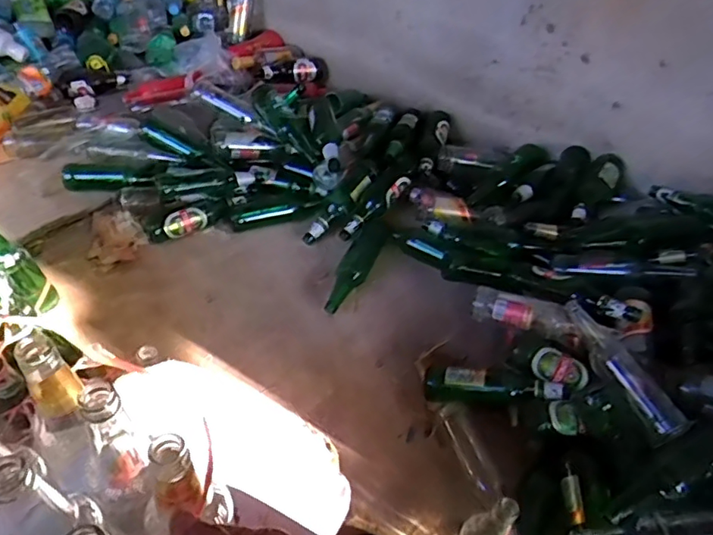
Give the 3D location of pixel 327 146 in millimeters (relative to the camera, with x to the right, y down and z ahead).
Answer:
(-65, -271, 1203)

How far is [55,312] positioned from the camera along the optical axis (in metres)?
1.025

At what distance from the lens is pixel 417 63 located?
4.381ft

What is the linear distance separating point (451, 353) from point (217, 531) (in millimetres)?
767

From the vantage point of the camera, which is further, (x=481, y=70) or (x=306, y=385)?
(x=481, y=70)

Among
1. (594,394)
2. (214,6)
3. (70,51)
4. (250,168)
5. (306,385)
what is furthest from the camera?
(214,6)

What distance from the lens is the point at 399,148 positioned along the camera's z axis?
48.43 inches

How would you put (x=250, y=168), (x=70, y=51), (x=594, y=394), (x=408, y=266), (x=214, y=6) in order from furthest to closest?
1. (x=214, y=6)
2. (x=70, y=51)
3. (x=250, y=168)
4. (x=408, y=266)
5. (x=594, y=394)

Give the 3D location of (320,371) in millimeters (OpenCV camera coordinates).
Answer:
(-67, 196, 1007)

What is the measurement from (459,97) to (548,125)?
227 millimetres

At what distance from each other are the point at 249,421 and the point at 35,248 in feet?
2.575

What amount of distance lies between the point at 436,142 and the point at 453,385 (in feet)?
2.014

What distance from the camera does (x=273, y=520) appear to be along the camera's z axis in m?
0.573

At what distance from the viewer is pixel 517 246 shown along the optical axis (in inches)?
43.62

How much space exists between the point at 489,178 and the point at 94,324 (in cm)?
87.7

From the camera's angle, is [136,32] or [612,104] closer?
[612,104]

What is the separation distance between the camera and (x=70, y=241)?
1163mm

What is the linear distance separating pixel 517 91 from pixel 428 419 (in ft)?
2.487

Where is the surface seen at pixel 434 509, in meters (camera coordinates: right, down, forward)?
(0.122, 0.379, 0.839)

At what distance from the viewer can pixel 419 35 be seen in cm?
128.8

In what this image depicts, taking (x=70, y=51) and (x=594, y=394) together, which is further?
(x=70, y=51)

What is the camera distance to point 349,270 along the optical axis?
1.103m

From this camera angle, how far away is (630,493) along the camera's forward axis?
2.517 ft
